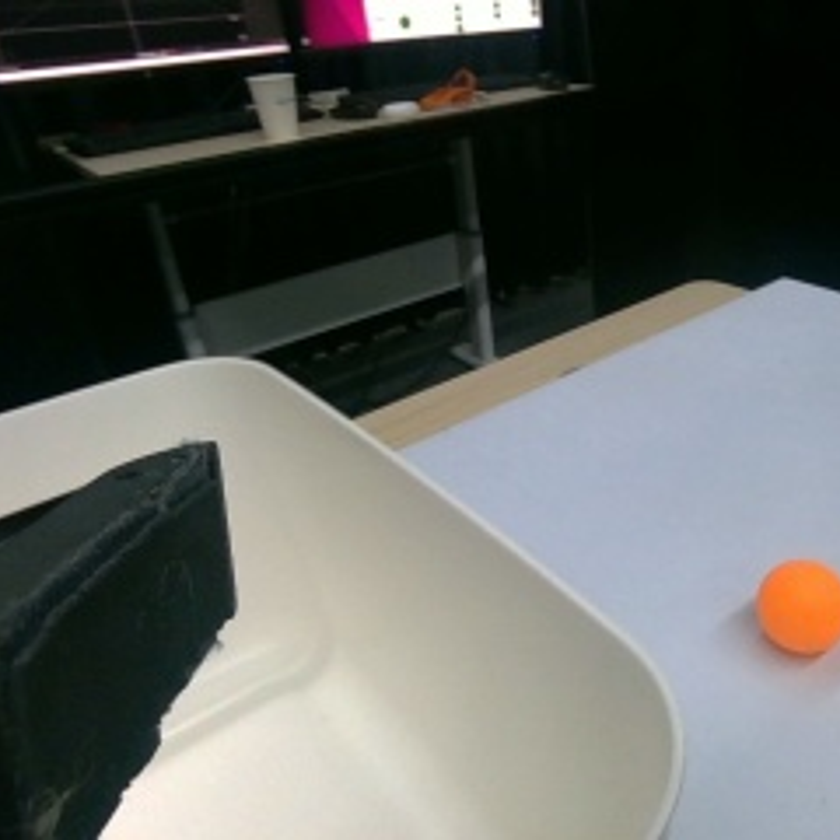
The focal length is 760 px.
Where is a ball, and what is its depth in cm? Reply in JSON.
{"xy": [810, 607], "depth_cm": 32.2}
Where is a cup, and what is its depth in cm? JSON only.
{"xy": [278, 99], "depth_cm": 130.7}
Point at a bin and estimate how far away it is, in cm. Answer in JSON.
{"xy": [491, 614], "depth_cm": 20.8}
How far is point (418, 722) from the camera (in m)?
0.29
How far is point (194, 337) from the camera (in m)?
1.66
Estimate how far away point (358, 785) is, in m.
0.30
